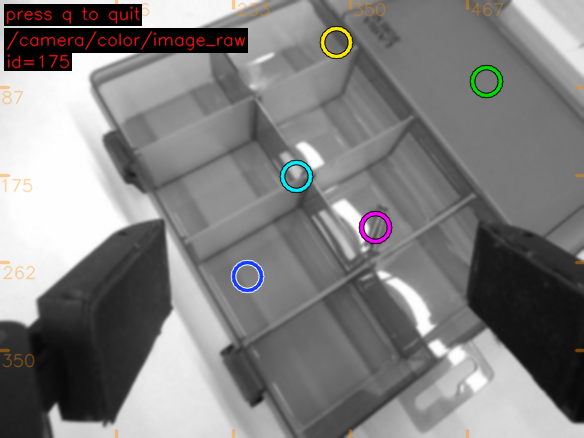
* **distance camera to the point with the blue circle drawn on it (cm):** 20
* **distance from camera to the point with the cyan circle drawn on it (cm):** 20
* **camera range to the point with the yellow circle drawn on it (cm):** 25
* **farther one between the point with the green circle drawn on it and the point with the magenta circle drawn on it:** point with the green circle drawn on it
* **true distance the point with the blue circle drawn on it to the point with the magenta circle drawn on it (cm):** 7
